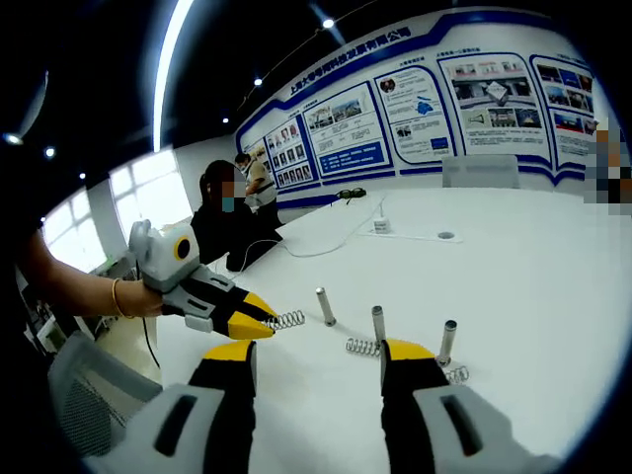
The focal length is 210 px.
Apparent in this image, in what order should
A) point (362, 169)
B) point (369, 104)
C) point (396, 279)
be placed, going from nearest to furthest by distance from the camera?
point (396, 279), point (369, 104), point (362, 169)

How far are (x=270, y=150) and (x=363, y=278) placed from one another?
3.76 meters

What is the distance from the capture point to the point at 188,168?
368.6 centimetres

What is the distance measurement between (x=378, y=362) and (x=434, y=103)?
2213 mm

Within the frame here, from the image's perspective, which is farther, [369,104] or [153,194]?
[153,194]

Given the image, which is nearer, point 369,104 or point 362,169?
point 369,104

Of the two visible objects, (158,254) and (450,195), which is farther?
(450,195)

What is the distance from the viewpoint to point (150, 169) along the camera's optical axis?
3.12 meters

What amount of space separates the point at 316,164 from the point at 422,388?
10.222ft

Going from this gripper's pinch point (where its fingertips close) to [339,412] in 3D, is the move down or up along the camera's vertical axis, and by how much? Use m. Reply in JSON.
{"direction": "down", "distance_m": 0.097}

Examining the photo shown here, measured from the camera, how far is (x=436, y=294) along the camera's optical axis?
261 mm

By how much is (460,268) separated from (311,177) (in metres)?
3.05

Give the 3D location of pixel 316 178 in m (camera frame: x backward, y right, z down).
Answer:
(-3.057, -0.047, -1.005)

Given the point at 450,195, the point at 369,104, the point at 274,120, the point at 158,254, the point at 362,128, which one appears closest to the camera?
the point at 158,254

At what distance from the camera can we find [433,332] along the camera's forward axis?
0.671 feet

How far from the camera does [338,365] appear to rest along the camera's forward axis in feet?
0.67

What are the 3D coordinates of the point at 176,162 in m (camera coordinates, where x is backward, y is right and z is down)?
(-3.455, -3.100, -1.770)

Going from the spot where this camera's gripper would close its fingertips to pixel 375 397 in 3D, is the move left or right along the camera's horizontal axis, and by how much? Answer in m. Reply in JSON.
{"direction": "right", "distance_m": 0.050}

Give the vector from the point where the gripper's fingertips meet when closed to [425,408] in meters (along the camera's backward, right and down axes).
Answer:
(0.077, 0.033, -0.004)

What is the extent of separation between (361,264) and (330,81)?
2.69 metres

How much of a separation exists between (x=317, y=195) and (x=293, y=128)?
1142mm

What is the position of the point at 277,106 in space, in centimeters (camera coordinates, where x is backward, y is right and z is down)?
(-285.5, -69.2, -229.7)

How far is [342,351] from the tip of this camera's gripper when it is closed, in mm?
122

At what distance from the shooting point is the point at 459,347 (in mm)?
169

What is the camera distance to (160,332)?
1.097 feet

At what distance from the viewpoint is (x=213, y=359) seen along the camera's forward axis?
0.236ft

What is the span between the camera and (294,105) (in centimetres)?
262.7
